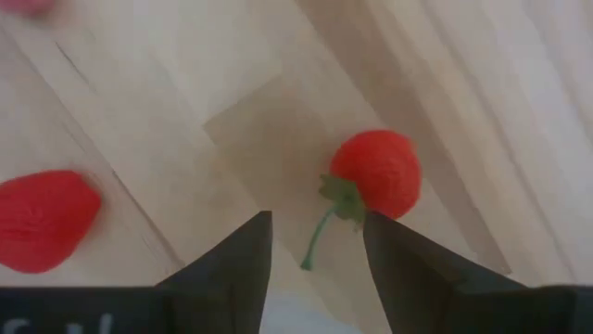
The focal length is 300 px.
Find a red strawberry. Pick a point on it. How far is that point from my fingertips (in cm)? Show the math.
Where the fingertips would meet: at (323, 219), depth ≈ 10.9 cm
Red strawberry: at (50, 203), depth ≈ 12.0 cm
Forward = object depth - fingertip depth = 12.0 - 10.9 = 1.1 cm
Right of the fingertips ≈ -10.9 cm
Down from the fingertips ≈ -0.4 cm
Total distance = √(forward² + right² + down²) = √(1.1² + (-10.9)² + (-0.4)²) = 11.0 cm
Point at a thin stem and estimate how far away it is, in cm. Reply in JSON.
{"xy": [308, 263], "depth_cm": 14.8}
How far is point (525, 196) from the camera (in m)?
0.150
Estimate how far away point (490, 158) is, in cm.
14.6
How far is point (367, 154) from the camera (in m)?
0.120
